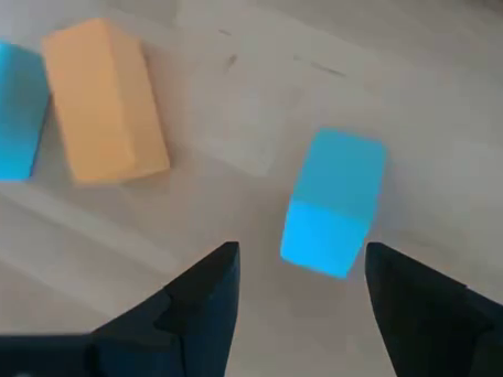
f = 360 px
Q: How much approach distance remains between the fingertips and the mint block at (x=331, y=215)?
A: Estimated 0.014 meters.
